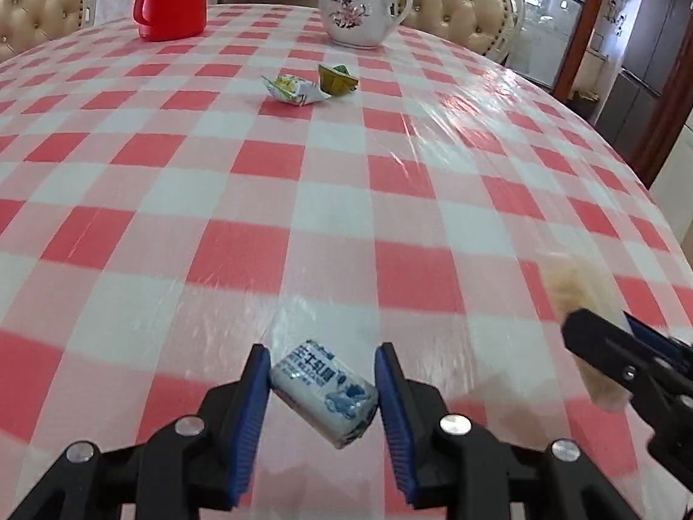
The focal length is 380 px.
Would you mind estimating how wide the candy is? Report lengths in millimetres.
About 21 mm.
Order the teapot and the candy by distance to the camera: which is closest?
The candy.
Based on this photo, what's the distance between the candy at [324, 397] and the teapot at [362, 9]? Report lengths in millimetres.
About 647 mm.
